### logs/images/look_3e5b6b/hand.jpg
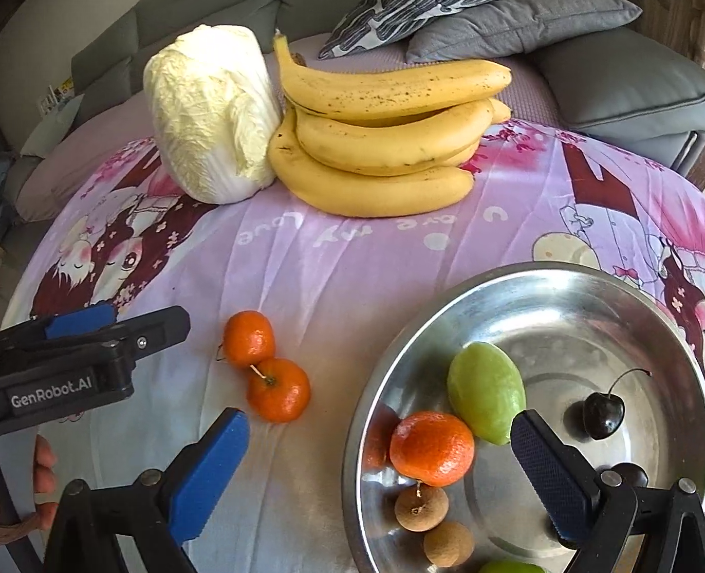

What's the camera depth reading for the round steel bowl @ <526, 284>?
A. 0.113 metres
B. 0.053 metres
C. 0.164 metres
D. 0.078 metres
C
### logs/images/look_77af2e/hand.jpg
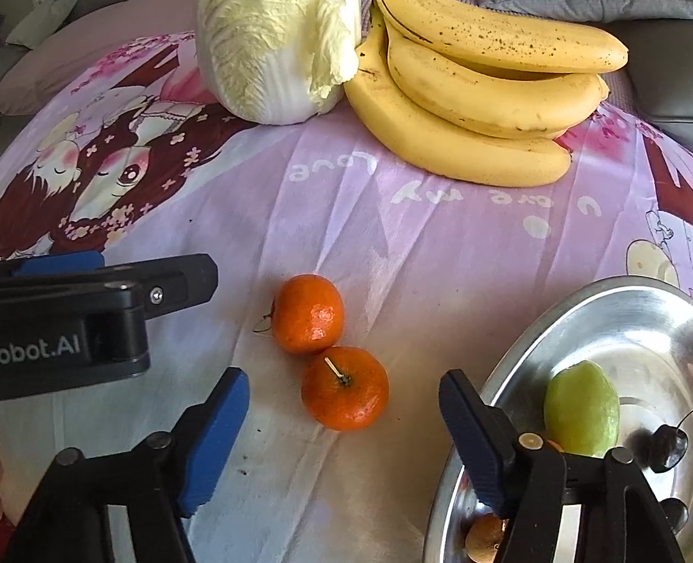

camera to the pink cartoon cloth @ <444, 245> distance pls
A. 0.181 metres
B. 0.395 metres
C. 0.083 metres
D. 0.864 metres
A
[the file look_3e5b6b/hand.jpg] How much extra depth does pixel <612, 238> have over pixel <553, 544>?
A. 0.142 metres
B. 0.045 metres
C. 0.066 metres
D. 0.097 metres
D
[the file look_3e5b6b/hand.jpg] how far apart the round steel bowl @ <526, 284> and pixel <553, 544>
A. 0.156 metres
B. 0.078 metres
A
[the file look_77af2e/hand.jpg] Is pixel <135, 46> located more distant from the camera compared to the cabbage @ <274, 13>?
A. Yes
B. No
A
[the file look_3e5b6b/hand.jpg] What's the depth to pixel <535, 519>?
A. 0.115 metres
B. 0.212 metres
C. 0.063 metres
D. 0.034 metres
A
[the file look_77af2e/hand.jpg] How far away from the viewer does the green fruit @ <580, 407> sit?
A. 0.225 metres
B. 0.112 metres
B
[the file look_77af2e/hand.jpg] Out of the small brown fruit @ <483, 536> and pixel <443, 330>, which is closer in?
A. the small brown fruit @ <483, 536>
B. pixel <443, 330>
A
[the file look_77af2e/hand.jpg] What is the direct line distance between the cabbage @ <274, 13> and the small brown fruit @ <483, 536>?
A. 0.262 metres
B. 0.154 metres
A
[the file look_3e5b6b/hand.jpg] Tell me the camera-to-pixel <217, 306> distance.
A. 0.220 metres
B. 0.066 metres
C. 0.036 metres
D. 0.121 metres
A
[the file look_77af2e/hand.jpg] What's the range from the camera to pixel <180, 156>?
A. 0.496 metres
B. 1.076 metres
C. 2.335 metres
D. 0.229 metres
D
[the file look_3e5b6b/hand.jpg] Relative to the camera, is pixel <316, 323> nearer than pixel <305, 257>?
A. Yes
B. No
A
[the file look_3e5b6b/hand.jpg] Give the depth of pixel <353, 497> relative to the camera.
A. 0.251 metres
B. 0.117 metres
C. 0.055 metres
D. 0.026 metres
B
